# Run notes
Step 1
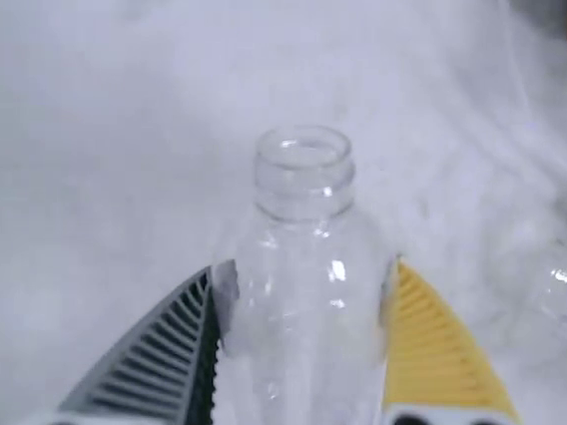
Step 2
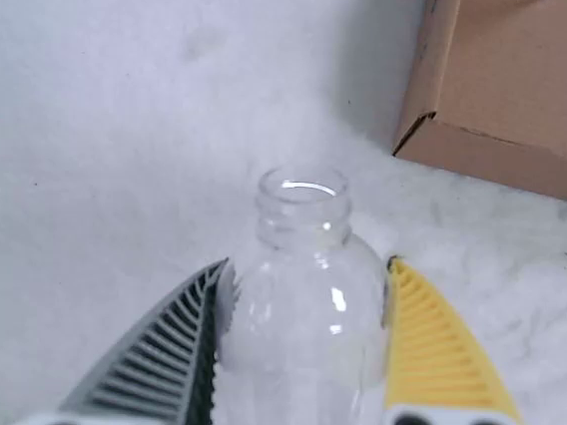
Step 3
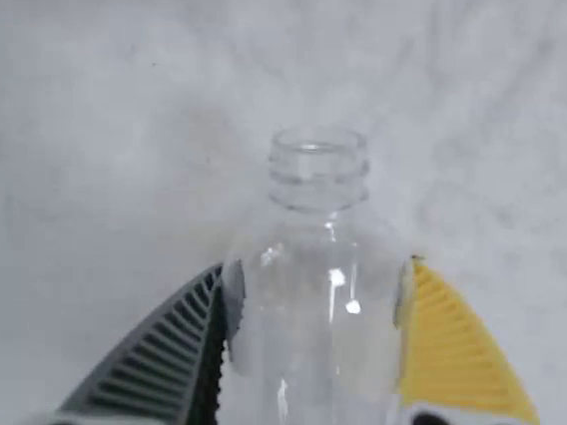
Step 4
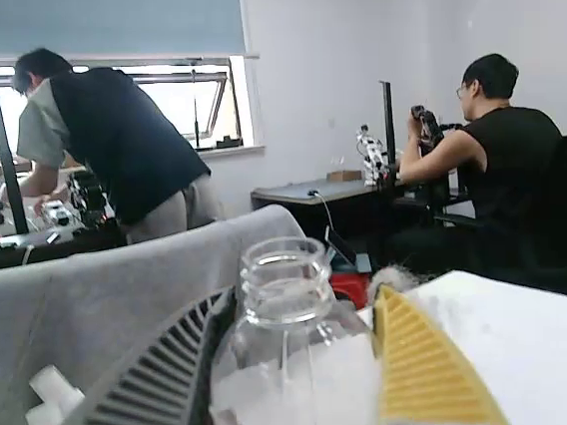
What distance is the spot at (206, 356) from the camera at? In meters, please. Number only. 0.098
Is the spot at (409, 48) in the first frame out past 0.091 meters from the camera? yes
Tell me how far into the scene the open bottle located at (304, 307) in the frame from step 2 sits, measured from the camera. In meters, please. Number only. 0.106
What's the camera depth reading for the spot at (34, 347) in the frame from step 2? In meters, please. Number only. 0.195
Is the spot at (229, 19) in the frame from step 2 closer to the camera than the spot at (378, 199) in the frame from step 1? no
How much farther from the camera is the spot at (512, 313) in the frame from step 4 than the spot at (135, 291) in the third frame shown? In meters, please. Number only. 0.472
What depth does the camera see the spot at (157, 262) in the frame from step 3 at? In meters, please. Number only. 0.169
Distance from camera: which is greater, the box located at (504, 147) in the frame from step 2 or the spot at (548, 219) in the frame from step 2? spot at (548, 219) in the frame from step 2
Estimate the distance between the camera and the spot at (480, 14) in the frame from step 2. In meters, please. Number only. 0.209
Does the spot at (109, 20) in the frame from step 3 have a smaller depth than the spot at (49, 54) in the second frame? yes
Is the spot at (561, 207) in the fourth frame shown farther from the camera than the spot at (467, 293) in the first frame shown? yes
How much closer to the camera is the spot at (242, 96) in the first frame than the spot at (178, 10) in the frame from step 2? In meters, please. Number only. 0.040
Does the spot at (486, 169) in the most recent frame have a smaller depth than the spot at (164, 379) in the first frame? no
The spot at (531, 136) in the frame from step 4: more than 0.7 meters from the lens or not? yes
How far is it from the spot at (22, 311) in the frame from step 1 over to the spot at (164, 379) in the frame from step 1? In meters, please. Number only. 0.128
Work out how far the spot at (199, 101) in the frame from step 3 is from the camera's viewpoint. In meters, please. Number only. 0.156
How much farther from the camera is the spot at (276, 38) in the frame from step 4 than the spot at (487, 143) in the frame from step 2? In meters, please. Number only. 2.956
